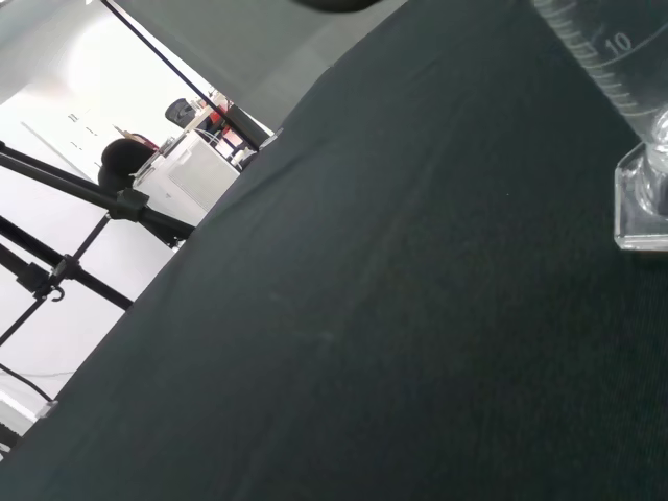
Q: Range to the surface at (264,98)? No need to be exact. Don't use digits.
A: two hundred sixty-one centimetres
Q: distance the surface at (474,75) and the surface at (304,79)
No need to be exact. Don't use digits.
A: two hundred eleven centimetres
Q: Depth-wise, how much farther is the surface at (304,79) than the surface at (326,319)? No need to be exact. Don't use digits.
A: two hundred twelve centimetres
